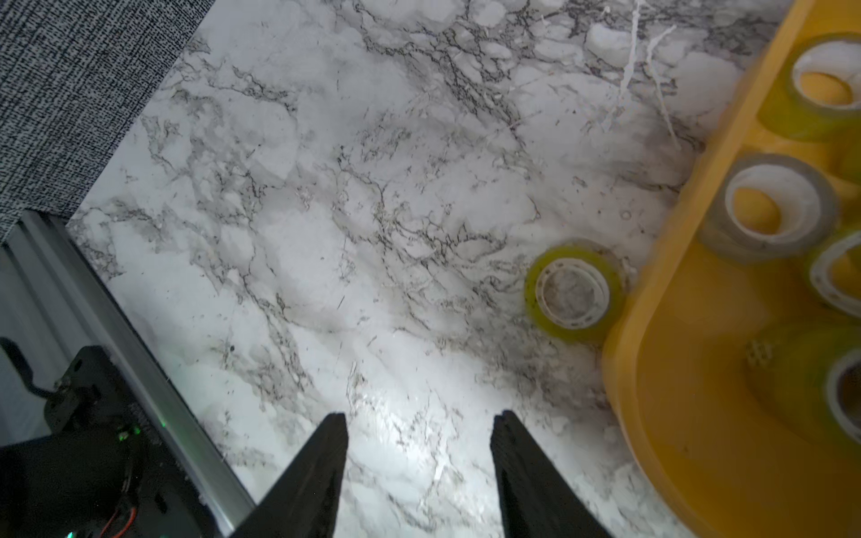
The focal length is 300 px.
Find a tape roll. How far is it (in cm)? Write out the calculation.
Position in the image: (575, 281)
Opposite edges: (558, 337), (591, 242)
Size in the image = sqrt((591 - 558)**2 + (337 - 242)**2) = 101 px
Real size ~ 5.9 cm
Distance = focal length * real size / size in the image = 300 * 5.9 / 101 = 17.5 cm
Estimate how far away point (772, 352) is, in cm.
13.5
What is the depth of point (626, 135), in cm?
18.9
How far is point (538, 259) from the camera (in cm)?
17.3
